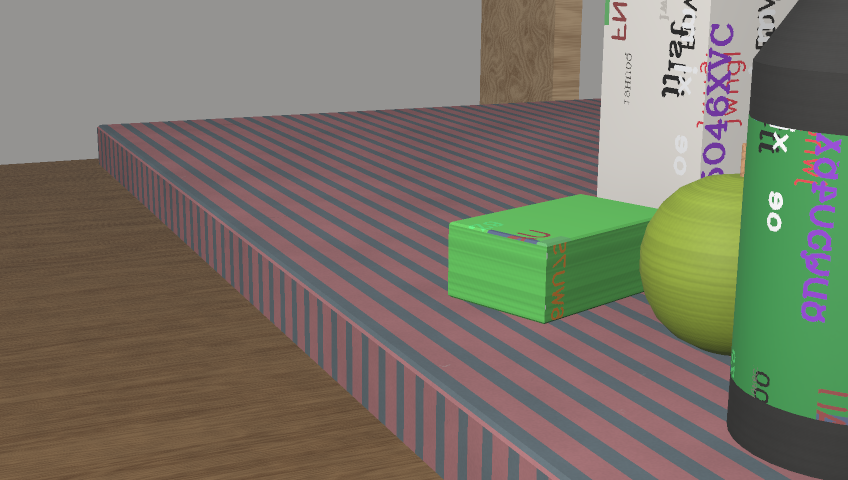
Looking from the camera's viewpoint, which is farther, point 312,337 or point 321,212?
point 321,212

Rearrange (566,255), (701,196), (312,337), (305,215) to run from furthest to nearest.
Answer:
(305,215) → (312,337) → (566,255) → (701,196)

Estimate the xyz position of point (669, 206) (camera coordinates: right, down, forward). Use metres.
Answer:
(0.076, -0.010, 0.373)

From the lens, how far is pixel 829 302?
283 millimetres

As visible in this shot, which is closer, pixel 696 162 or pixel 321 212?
pixel 696 162

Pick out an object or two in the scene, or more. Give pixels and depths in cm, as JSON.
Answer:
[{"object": "box", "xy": [549, 257], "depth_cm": 40.5}]

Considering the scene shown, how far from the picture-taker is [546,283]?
0.41 metres

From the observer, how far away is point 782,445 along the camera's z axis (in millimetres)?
298

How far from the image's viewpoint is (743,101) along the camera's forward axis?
1.513ft

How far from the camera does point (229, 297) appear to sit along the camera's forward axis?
9.226 ft

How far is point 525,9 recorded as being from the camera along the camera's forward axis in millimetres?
2825

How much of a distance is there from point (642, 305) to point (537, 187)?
0.21 meters

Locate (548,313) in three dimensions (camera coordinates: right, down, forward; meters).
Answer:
(0.042, 0.025, 0.410)

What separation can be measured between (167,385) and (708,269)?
199.7 centimetres

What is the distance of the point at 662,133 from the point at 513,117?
42.3cm

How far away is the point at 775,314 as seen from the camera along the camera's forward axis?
29.4 centimetres

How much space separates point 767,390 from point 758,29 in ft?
0.66

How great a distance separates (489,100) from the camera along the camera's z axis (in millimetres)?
3031
